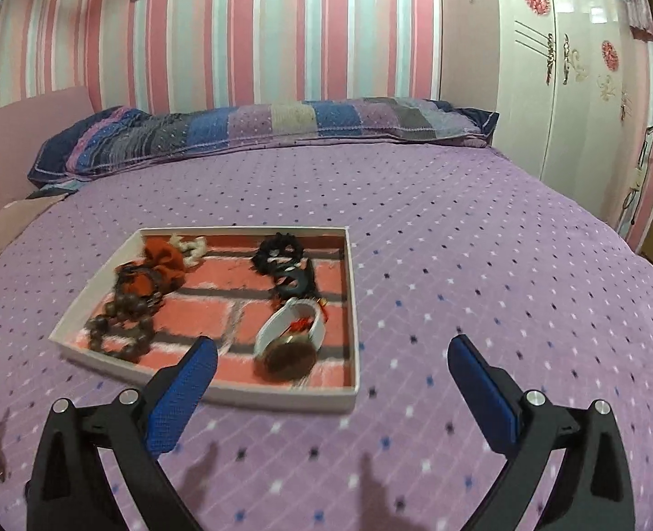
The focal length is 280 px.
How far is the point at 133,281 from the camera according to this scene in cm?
26.8

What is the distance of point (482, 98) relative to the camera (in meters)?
1.02

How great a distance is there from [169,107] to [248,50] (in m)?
0.57

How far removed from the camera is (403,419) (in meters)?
0.19

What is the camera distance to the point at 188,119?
93.8cm

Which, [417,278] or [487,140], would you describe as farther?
[487,140]

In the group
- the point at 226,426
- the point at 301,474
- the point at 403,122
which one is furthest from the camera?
the point at 403,122

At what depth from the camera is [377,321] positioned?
0.925 ft

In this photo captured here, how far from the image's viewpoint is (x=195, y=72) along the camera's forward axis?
3.954ft

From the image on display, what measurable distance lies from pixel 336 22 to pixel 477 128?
3.206 feet

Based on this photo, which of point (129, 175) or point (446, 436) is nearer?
point (446, 436)

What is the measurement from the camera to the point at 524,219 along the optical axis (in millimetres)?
473

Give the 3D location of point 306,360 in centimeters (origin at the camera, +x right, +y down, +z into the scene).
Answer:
(-1.6, 7.6, 21.7)

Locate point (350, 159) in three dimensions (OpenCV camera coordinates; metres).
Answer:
(0.071, -0.313, 0.787)

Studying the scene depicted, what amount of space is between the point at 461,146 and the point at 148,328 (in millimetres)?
1228

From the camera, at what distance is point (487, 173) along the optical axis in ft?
2.36

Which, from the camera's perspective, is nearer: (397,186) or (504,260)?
(504,260)

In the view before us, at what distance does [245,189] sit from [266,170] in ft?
0.53

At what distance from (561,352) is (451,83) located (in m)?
1.61

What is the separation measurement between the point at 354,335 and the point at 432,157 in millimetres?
770

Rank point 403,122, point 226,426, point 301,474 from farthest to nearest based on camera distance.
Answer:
point 403,122, point 226,426, point 301,474

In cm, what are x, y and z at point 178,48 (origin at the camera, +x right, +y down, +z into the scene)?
(-86.3, -124.5, 109.2)

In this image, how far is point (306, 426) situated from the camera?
189 millimetres
